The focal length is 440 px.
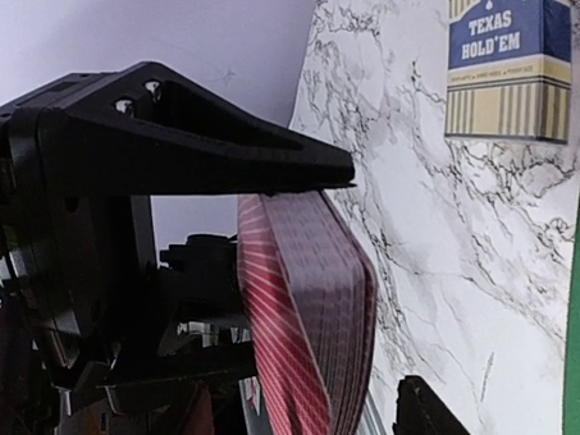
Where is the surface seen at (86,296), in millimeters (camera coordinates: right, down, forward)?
(-60, 24, 119)

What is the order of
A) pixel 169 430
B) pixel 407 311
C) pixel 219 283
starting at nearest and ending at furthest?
pixel 169 430 → pixel 219 283 → pixel 407 311

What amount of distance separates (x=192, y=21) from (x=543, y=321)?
491 millimetres

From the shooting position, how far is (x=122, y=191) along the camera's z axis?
0.326 feet

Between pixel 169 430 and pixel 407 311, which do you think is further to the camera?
pixel 407 311

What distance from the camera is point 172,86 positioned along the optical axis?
0.131 meters

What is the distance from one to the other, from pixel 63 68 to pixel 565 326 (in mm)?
590

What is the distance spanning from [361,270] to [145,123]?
2.37 inches

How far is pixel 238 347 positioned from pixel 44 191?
0.277 feet

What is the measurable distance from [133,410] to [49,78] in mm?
521

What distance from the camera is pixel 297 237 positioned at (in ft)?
0.306

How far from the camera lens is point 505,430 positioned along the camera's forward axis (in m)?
0.178

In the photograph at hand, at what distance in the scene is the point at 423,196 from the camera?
260 millimetres

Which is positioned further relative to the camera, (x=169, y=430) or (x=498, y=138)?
(x=498, y=138)

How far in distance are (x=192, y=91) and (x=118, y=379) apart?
0.315 ft

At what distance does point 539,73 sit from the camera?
14.1 centimetres

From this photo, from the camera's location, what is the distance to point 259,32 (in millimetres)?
514

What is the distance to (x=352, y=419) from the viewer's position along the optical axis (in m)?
0.100

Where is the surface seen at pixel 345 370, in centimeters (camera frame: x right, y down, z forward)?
(1.2, 3.3, 9.1)

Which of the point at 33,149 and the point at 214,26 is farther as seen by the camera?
the point at 214,26

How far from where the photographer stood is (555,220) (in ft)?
0.523

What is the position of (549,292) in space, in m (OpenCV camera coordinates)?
(0.108, 0.033, 0.161)

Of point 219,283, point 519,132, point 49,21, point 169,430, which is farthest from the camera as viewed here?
point 49,21
